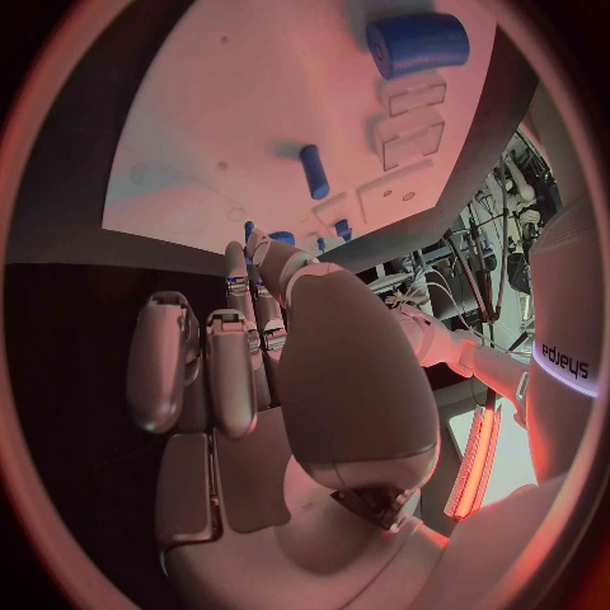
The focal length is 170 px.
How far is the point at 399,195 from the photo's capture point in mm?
220

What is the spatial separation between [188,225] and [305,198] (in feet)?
0.489

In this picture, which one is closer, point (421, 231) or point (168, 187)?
point (168, 187)

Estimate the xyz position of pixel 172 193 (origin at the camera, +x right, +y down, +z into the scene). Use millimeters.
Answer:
(-123, -86, 125)

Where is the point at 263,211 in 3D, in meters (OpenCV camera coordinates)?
(-0.046, -0.094, 0.203)

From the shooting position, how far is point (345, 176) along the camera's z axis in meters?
0.177

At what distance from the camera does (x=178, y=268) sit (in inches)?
10.10

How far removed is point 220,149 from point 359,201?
0.636 ft

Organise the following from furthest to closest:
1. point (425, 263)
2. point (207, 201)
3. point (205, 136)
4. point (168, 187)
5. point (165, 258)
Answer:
point (425, 263) > point (165, 258) > point (207, 201) > point (168, 187) > point (205, 136)

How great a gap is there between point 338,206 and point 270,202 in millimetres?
99

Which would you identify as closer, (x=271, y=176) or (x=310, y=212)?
(x=271, y=176)

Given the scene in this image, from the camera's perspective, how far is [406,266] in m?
1.541

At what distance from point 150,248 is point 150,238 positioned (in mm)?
25

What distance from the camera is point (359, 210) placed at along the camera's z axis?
24.8cm

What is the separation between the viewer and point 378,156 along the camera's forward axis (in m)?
0.151

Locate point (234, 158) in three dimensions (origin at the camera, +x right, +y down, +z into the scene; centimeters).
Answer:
(-5.7, -10.1, 12.1)

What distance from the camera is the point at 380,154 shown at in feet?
0.441

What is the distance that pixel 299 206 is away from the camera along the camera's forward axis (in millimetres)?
214

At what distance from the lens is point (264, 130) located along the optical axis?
0.107 meters

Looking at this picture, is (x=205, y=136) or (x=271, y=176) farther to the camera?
(x=271, y=176)

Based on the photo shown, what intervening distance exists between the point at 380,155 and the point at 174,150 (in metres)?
0.185

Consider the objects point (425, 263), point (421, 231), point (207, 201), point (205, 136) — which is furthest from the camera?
point (425, 263)

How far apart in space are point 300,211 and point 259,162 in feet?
0.325
